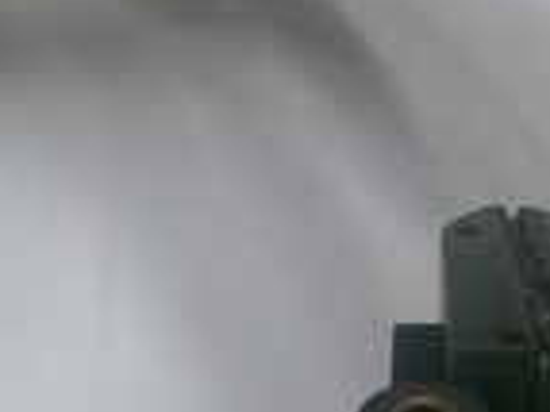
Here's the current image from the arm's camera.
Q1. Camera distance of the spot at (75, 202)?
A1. ~16.7 cm

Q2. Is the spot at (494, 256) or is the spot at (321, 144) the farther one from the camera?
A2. The spot at (321, 144)

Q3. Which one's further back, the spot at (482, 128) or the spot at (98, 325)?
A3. The spot at (482, 128)

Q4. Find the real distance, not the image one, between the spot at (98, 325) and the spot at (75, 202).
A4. ~2.8 cm

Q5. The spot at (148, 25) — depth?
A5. ~19.9 cm

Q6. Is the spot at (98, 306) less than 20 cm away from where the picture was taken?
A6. Yes

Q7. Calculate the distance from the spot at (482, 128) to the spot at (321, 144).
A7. ~3.5 cm

